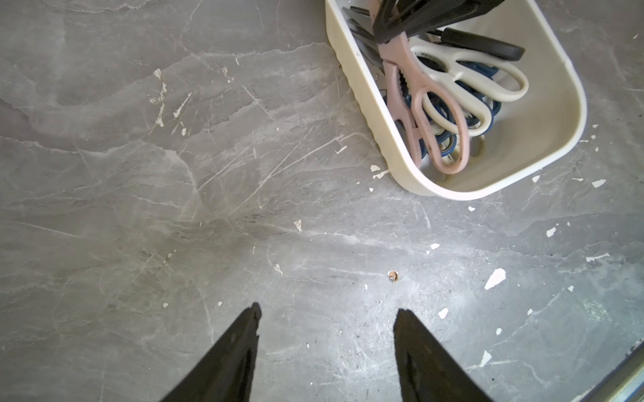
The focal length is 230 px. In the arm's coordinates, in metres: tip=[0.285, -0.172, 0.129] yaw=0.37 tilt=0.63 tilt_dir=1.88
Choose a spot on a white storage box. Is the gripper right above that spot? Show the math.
White storage box: at (537, 129)
Where the gripper would land: (318, 273)
Offset right in the image ≈ 0.195 m
Offset up in the image ≈ 0.121 m
Image right, in the arm's axes = (cos(yaw), sin(yaw)) = (cos(0.37), sin(0.37)) = (0.932, 0.362)
Image up, in the arm's axes = (-sin(yaw), cos(yaw)) = (-0.362, 0.932)
Move = offset right × image right + offset up × image up = 0.195 × (0.932, 0.362) + 0.121 × (-0.362, 0.932) = (0.138, 0.183) m
Target = tip + move = (0.285, -0.172) + (0.138, 0.183) = (0.423, 0.011) m
Distance to move = √(0.138² + 0.183²) = 0.229 m
Lined up (within 0.02 m)? 0.229 ≥ 0.02, so no
